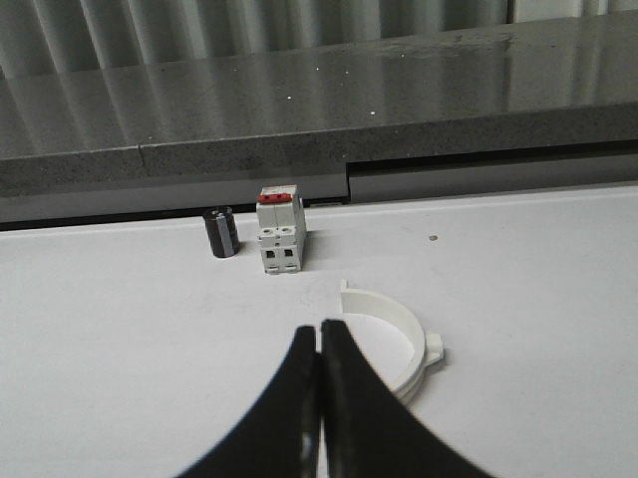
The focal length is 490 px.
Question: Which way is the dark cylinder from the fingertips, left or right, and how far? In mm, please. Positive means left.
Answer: 103

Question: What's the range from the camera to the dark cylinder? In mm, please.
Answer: 487

